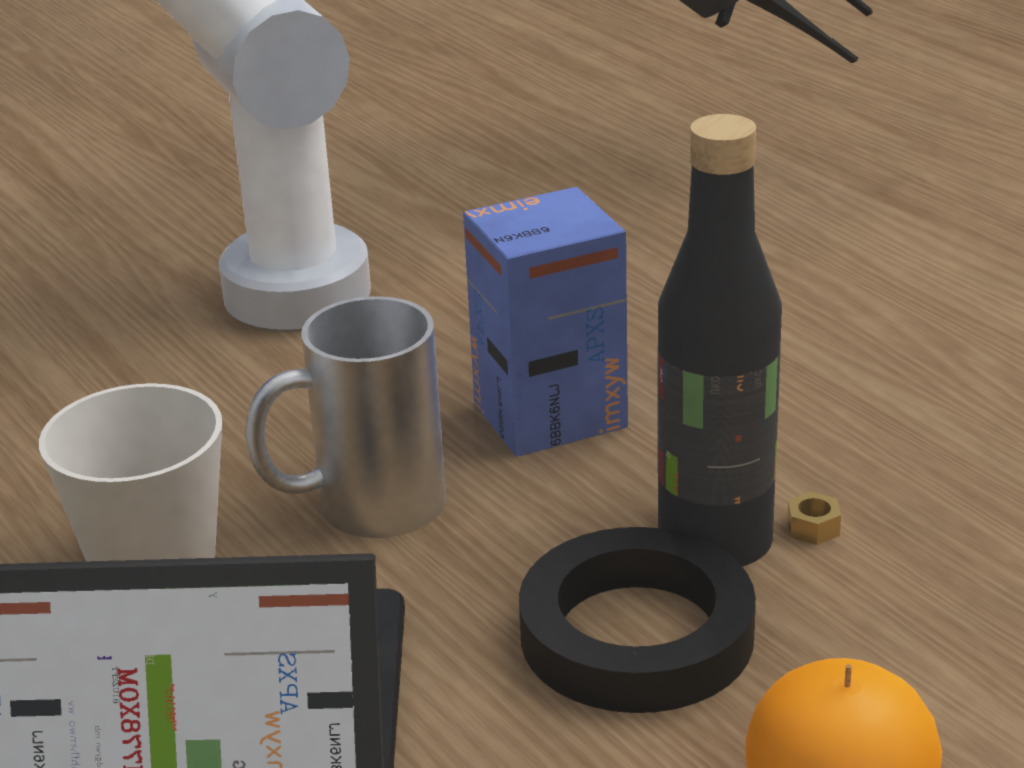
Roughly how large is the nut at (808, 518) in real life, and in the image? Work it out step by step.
Actual size ≈ 2.7 cm
Opposite edges: (787, 518), (840, 518)
Size in the image = 840 − 787 = 53 px
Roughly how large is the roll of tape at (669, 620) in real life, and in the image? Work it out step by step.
Actual size ≈ 11.0 cm
Opposite edges: (520, 620), (754, 620)
Size in the image = 754 − 520 = 234 px
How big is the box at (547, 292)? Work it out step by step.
Actual size ≈ 14.1 cm
Opposite edges: (542, 194), (557, 445)
Size in the image = √((557 − 542)² + (445 − 194)²) = 251 px
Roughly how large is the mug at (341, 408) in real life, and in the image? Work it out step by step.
Actual size ≈ 12.3 cm
Opposite edges: (334, 303), (350, 534)
Size in the image = √((350 − 334)² + (534 − 303)²) = 232 px
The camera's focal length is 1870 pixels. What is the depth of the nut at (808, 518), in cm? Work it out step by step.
Depth = focal length × actual size / size in the image = 1870 × 2.7 / 53 = 95.3 cm
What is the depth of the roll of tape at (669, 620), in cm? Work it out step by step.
Depth = focal length × actual size / size in the image = 1870 × 11.0 / 234 = 87.9 cm
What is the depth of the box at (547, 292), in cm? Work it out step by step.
Depth = focal length × actual size / size in the image = 1870 × 14.1 / 251 = 105.0 cm
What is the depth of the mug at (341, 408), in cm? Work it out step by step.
Depth = focal length × actual size / size in the image = 1870 × 12.3 / 232 = 99.1 cm
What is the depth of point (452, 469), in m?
1.04
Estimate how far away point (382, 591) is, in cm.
93.7
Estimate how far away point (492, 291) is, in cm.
102.1
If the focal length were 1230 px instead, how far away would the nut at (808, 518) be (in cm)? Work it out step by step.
Depth = focal length × actual size / size in the image = 1230 × 2.7 / 53 = 62.7 cm
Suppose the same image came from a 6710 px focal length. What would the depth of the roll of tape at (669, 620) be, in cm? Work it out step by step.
Depth = focal length × actual size / size in the image = 6710 × 11.0 / 234 = 315.4 cm
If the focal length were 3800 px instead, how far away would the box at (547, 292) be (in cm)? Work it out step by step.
Depth = focal length × actual size / size in the image = 3800 × 14.1 / 251 = 213.5 cm
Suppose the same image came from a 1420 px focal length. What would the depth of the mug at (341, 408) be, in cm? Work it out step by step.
Depth = focal length × actual size / size in the image = 1420 × 12.3 / 232 = 75.3 cm
